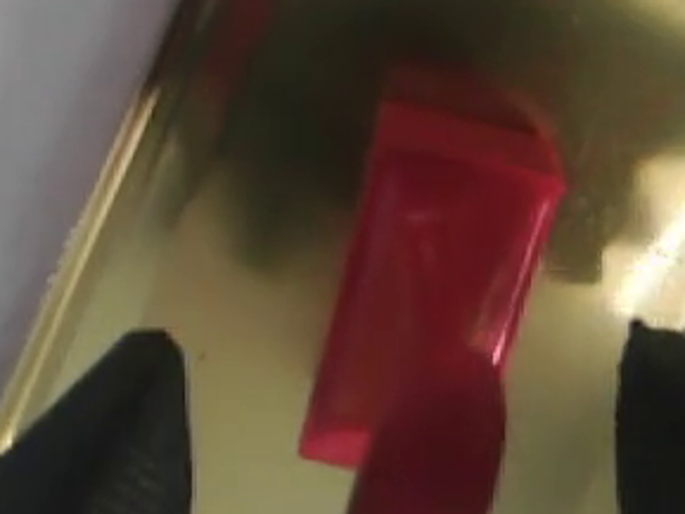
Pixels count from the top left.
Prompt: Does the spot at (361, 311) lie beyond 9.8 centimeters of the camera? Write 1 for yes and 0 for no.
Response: 1

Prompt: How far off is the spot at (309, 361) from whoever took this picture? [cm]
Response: roughly 15.9 centimeters

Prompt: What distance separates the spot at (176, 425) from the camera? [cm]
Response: roughly 11.4 centimeters

